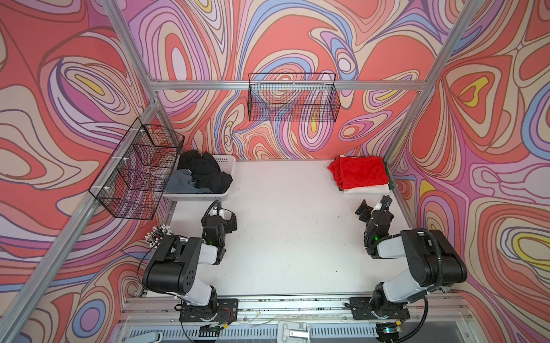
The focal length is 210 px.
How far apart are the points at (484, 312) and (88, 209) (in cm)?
126.2
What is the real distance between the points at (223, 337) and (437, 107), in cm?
119.8
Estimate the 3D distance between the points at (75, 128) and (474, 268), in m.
1.33
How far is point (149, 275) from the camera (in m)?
0.45
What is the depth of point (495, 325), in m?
0.65
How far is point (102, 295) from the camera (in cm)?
66.8
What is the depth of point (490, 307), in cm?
66.3
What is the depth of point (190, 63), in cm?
88.4
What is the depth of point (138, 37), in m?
0.80
